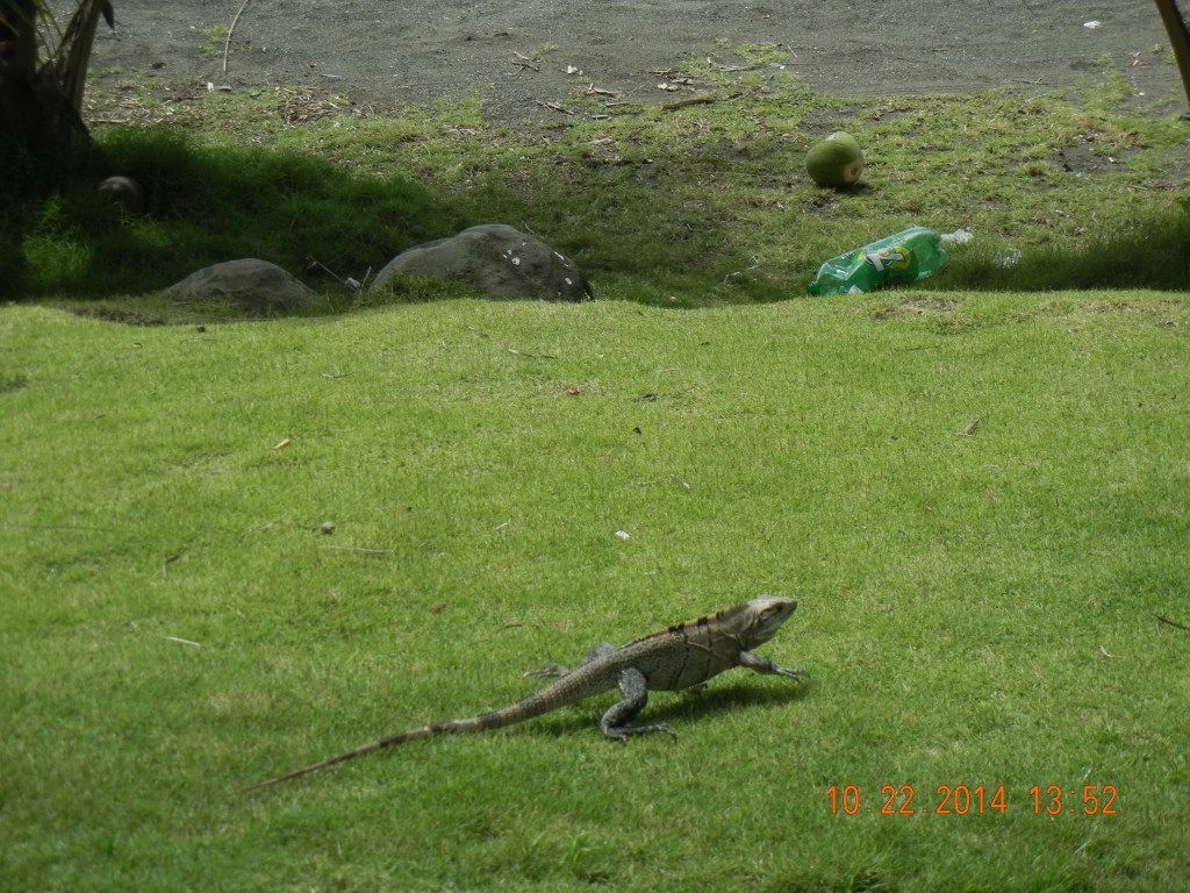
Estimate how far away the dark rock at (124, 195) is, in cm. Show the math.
Endpoints: (100, 182), (143, 209)
Actual size ≈ 14.1 cm
Size in the image = √((143 − 100)² + (209 − 182)²) = 51 px
Focal length ≈ 3980 px
Depth = focal length × actual size ÷ size in the image = 3980 × 14.1 ÷ 51 = 1100.4 cm
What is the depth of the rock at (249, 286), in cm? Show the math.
Endpoints: (171, 286), (312, 303)
Actual size ≈ 33.2 cm
Size in the image = √((312 − 171)² + (303 − 286)²) = 142 px
Depth = focal length × actual size ÷ size in the image = 3980 × 33.2 ÷ 142 = 930.5 cm
